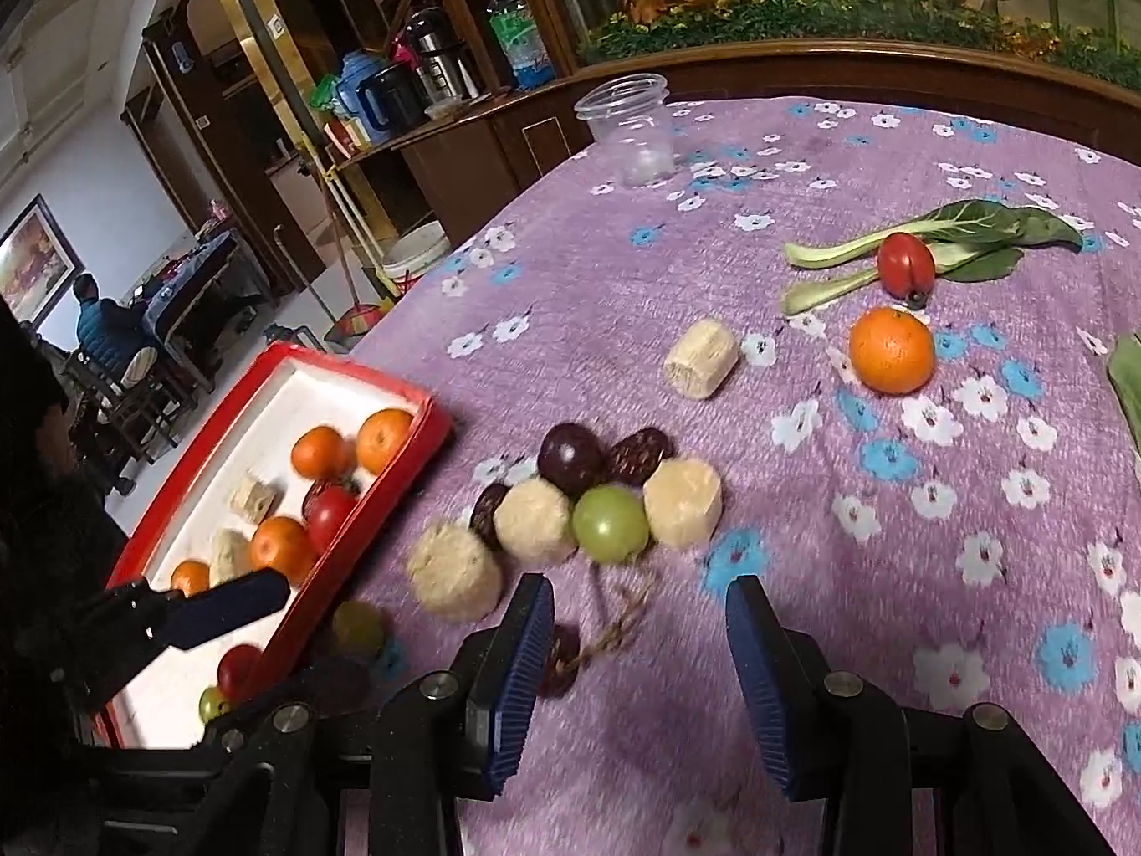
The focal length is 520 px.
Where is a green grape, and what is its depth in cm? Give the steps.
Position in the image: (611, 530)
Edges: (598, 486), (621, 563)
Size in pixels = √((621 - 598)² + (563 - 486)²) = 80 px
True size ≈ 2.8 cm
Depth = focal length · true size / size in pixels = 520 · 2.8 / 80 = 18.2 cm
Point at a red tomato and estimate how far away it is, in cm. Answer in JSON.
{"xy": [328, 508], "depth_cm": 20.3}
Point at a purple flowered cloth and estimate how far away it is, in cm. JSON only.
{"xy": [974, 538], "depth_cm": 14.7}
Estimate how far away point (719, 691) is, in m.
0.14
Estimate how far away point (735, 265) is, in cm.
27.8
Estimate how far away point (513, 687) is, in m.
0.08
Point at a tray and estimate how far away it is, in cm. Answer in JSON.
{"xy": [290, 391], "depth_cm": 31.5}
